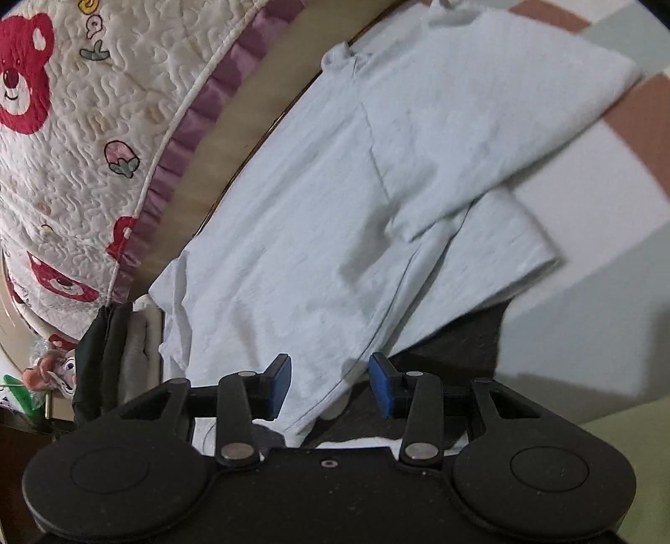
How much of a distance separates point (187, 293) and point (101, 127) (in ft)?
0.987

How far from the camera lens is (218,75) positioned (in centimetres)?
31.3

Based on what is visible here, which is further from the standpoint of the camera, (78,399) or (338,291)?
(78,399)

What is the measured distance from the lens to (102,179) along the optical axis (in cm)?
40.2

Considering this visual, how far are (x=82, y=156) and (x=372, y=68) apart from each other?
0.452 meters

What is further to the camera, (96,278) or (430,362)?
(96,278)

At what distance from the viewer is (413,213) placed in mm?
179

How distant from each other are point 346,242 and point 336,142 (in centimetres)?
10.9

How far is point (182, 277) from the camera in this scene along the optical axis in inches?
18.73

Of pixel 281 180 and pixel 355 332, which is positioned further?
pixel 281 180

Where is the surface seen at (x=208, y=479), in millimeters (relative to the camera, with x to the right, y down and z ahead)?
(-23, 36, 47)

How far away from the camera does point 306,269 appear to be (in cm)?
24.3

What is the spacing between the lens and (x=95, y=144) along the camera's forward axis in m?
0.340

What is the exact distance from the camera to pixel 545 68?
12.0cm

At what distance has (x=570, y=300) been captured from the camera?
106mm

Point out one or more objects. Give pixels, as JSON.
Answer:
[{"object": "quilted bear-print cover", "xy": [76, 138]}, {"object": "checked cloth", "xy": [607, 201]}]

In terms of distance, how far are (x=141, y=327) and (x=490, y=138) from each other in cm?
71.8

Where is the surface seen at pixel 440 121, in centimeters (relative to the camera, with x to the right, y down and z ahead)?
(7.4, -11.2, 17.9)
